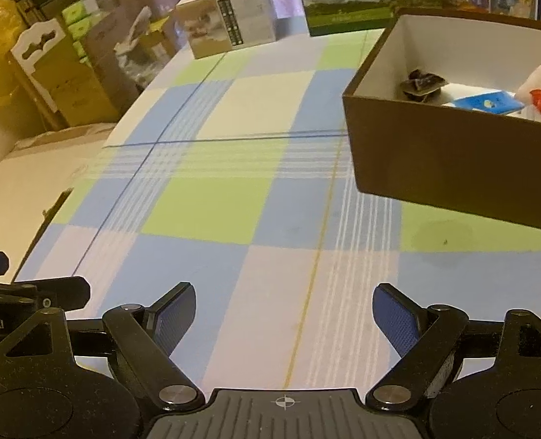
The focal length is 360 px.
Can you tell how much farther the camera is from the surface at (290, 251) than from the surface at (428, 430)? -> 0.299 metres.
Report the depth value at the surface at (239, 118). -> 0.524 metres.
Tell me the distance between the camera and the surface at (242, 306). -> 0.320 metres.
How far from the camera would you say the surface at (422, 163) is? -> 0.301 metres.
Estimate the camera's range to the surface at (316, 301). -> 0.305 metres.
Length of the straight line joining the surface at (239, 118) and the surface at (242, 306)? -> 0.305 metres.
